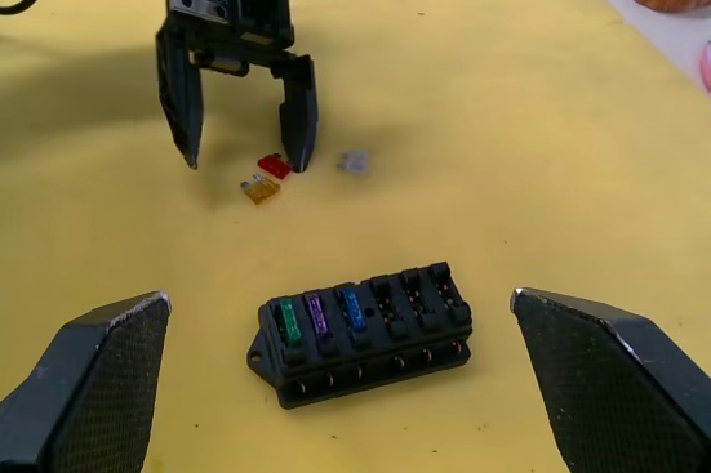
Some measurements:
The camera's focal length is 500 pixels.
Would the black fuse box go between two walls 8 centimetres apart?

yes

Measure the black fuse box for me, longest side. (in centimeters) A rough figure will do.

10 centimetres

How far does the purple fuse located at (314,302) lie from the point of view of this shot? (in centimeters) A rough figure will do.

22 centimetres

